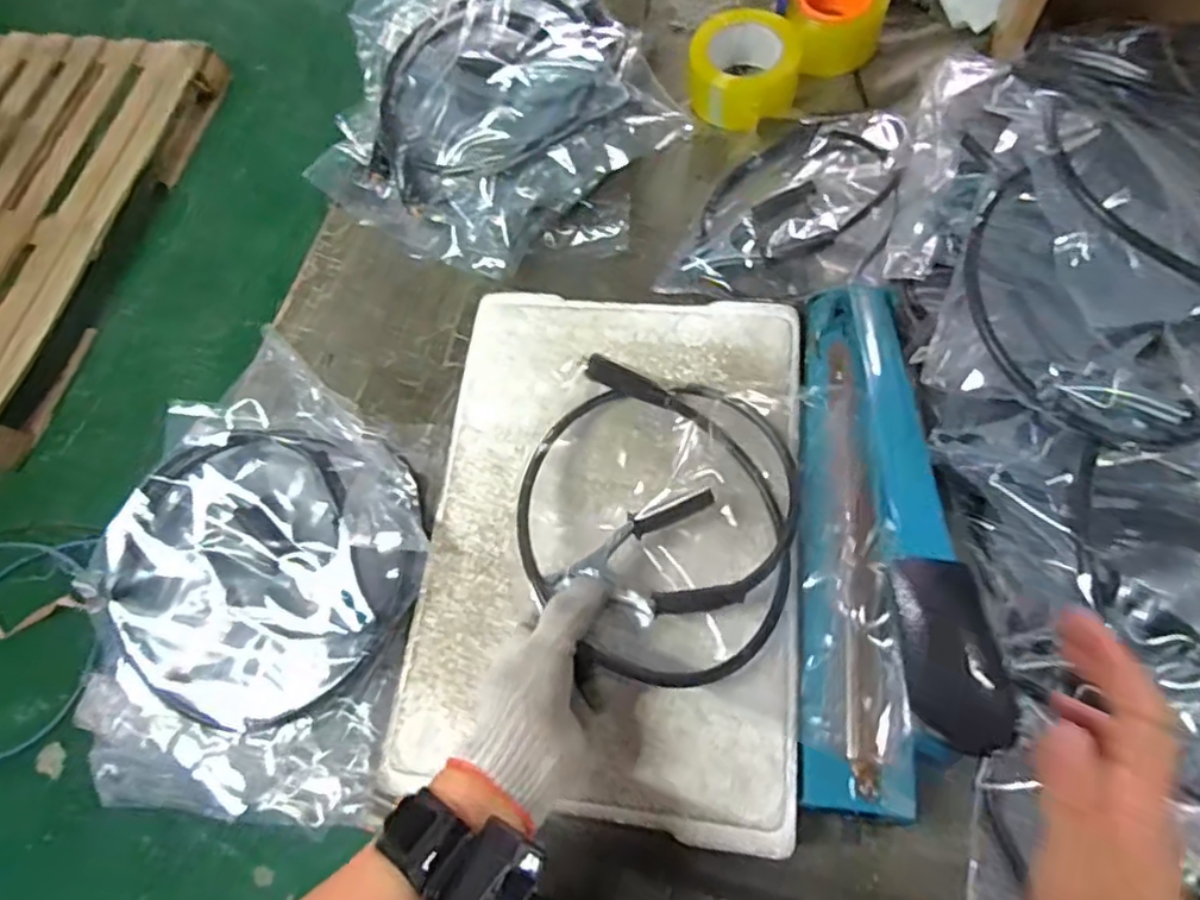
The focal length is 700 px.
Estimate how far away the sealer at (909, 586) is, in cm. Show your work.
Edge pixels: (883, 292), (890, 822)
True size ≈ 38.7 cm
Size in the image = sqrt((890 - 883)^2 + (822 - 292)^2) = 530 px
Depth = focal length * true size / size in the image = 700 * 38.7 / 530 = 51.1 cm
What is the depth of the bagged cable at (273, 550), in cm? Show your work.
Edge pixels: (266, 331), (263, 820)
True size ≈ 39.3 cm
Size in the image = sqrt((266 - 263)^2 + (820 - 331)^2) = 489 px
Depth = focal length * true size / size in the image = 700 * 39.3 / 489 = 56.3 cm
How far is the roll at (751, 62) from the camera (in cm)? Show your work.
Edge pixels: (744, 7), (744, 133)
True size ≈ 13.6 cm
Size in the image = 133 - 7 = 126 px
Depth = focal length * true size / size in the image = 700 * 13.6 / 126 = 75.6 cm
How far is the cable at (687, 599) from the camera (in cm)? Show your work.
Edge pixels: (656, 381), (658, 689)
True size ≈ 22.5 cm
Size in the image = sqrt((658 - 656)^2 + (689 - 381)^2) = 308 px
Depth = focal length * true size / size in the image = 700 * 22.5 / 308 = 51.1 cm
